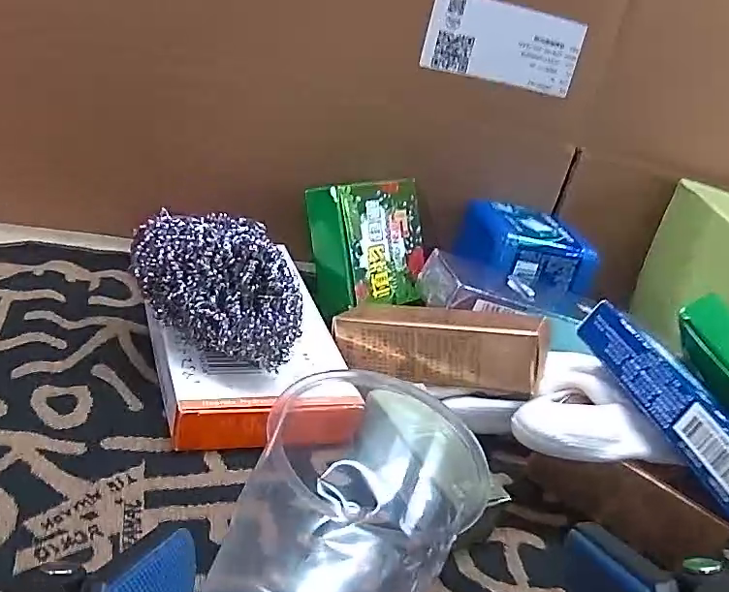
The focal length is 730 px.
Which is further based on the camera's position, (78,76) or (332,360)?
(78,76)

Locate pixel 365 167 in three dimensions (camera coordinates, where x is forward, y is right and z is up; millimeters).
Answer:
(358, 1, 65)

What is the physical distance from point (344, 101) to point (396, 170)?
46 mm

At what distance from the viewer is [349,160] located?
354 millimetres

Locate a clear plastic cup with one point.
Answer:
[333, 555]

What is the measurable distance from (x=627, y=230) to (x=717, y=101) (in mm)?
94

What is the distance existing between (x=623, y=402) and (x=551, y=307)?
2.74 inches

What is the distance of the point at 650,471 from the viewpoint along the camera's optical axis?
0.233m

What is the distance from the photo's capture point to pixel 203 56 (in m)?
0.316

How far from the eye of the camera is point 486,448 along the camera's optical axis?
0.893ft

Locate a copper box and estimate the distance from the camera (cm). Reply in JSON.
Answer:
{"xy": [441, 347], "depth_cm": 26.9}

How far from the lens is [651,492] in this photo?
231 mm

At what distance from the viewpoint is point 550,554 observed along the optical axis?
229 millimetres

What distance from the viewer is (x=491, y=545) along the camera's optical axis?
22.9 centimetres

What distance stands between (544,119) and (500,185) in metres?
0.043

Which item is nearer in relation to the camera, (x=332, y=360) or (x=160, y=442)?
(x=160, y=442)

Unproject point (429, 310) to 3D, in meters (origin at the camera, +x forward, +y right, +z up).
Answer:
(0.292, 0.027, -0.006)

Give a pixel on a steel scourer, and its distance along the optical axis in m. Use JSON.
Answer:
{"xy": [217, 289], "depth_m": 0.235}

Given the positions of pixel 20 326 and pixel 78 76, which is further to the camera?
pixel 78 76

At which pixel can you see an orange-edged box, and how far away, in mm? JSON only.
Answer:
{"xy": [241, 381], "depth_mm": 242}

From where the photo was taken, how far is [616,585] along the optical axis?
109 mm
